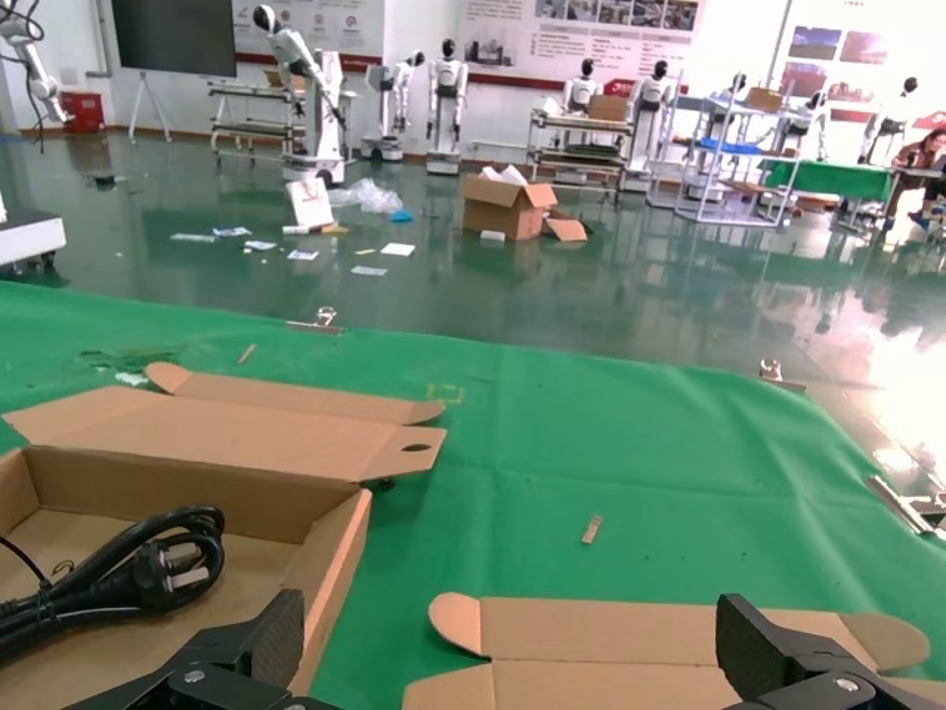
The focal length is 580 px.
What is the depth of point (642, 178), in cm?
567.3
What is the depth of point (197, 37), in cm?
543.1
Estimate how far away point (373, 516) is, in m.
0.44
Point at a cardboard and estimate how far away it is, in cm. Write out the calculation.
Position in the image: (497, 206)
Edge pixels: (465, 204), (543, 213)
Apparent size = sqrt((543 - 465)^2 + (213 - 204)^2) = 79 px
True size ≈ 57.2 cm
Distance from the camera = focal length * true size / apparent size = 580 * 57.2 / 79 = 419.9 cm
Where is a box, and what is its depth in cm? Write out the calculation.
Position in the image: (606, 107)
Edge pixels: (590, 107), (627, 109)
Apparent size = sqrt((627 - 590)^2 + (109 - 107)^2) = 37 px
True size ≈ 34.6 cm
Distance from the camera = focal length * true size / apparent size = 580 * 34.6 / 37 = 542.4 cm
